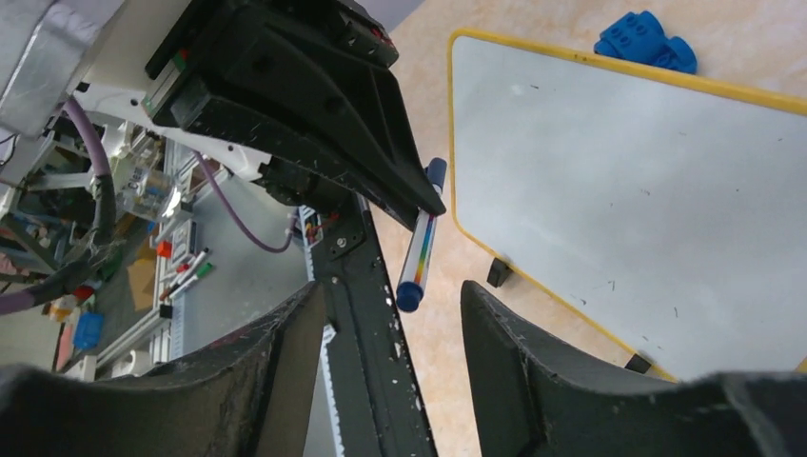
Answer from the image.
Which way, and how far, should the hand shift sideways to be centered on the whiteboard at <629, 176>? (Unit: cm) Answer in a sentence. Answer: The side offset from the fingertips to the whiteboard at <629, 176> works out to 14.4 centimeters to the right.
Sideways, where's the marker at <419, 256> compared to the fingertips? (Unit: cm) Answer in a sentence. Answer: Measured sideways from the fingers, the position of the marker at <419, 256> is 1.0 centimeters to the right.
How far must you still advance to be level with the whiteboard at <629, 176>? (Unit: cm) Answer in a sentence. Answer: To be level with the whiteboard at <629, 176>, the gripper must still advance 10.8 centimeters.
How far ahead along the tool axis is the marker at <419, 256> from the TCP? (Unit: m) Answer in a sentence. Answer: Only counting the approach direction, the marker at <419, 256> is forward of the fingertip plane by 0.022 meters.
